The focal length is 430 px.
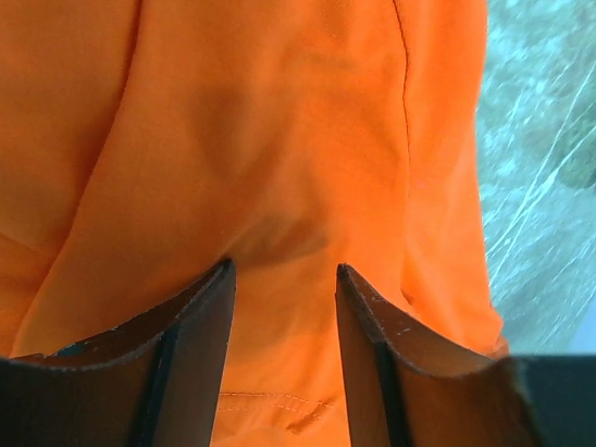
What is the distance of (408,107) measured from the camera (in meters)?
0.167

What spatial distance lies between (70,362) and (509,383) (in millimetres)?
59

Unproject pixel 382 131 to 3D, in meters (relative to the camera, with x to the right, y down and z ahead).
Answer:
(0.032, -0.035, 0.161)

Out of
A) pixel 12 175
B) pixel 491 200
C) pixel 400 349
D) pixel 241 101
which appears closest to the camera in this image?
pixel 400 349

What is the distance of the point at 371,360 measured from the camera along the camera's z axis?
3.10 inches

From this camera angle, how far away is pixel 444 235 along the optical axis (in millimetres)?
216

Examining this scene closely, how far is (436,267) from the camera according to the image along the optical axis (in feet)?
0.737

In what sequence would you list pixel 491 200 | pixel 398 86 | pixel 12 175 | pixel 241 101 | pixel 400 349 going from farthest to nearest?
1. pixel 491 200
2. pixel 398 86
3. pixel 241 101
4. pixel 12 175
5. pixel 400 349

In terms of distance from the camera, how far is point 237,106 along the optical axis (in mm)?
123

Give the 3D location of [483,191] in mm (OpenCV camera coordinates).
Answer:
(110, -19, 250)

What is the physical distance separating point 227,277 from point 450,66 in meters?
0.120

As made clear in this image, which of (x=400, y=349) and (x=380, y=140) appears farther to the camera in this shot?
(x=380, y=140)

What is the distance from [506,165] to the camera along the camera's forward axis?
0.829 feet

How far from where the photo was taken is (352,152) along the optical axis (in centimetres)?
15.7

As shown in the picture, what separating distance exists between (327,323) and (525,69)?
166 millimetres

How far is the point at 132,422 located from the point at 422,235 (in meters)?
0.165

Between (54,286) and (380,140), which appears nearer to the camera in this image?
(54,286)

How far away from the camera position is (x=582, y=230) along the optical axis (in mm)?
418

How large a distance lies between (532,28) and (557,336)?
0.519m

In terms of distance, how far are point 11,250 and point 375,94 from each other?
0.402ft

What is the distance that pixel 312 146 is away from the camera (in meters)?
0.144

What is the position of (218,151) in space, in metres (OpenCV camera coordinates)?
(-0.024, -0.021, 0.127)
